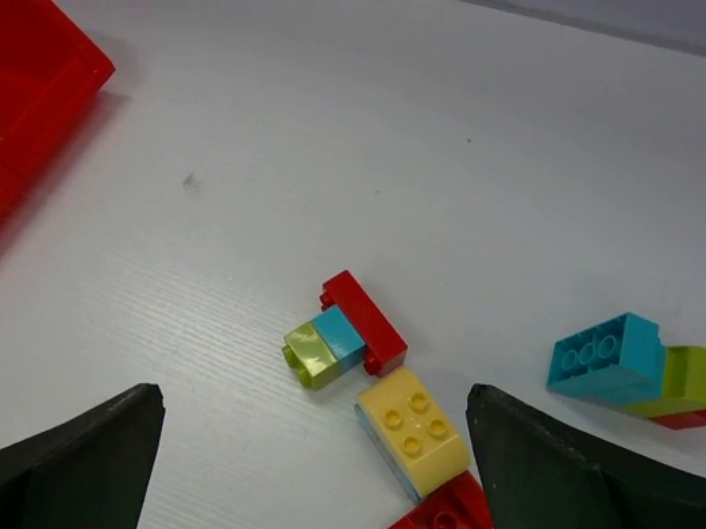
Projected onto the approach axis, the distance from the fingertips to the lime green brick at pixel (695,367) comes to 8.1 centimetres.
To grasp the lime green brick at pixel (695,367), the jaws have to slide right.
